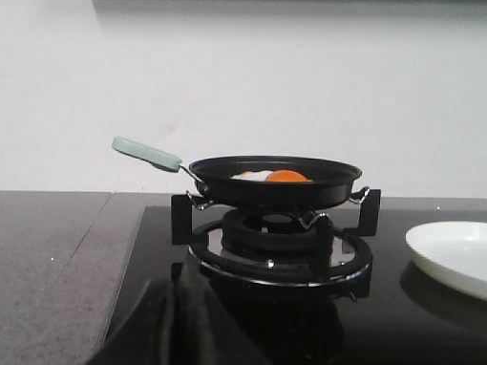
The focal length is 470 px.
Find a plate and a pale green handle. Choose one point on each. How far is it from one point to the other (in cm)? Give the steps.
Plate: at (450, 248), depth ≈ 48.0 cm
Pale green handle: at (165, 161), depth ≈ 41.1 cm
Difference across the image ≈ 29.9 cm
Depth difference = 48.0 - 41.1 = 6.9 cm
Total distance = √(difference across the image² + depth difference²) = √(29.9² + 6.9²) = 30.7 cm
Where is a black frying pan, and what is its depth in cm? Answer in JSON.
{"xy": [328, 188], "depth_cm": 38.7}
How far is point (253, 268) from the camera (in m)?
0.404
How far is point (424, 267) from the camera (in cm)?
41.6
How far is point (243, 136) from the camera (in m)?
0.719
